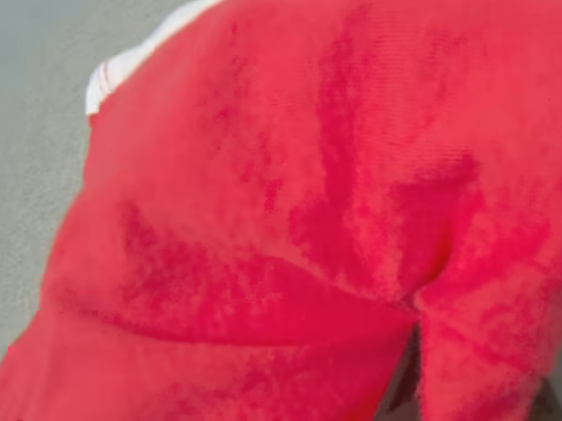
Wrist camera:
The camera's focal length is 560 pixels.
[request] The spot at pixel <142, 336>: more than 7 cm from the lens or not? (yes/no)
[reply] yes
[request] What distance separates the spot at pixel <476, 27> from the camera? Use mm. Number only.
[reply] 81
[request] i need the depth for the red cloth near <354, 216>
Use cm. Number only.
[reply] 9.0
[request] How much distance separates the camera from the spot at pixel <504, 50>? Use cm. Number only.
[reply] 7.8
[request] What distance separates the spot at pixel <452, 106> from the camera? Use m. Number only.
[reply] 0.081
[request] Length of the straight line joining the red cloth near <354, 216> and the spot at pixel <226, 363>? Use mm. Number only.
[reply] 33
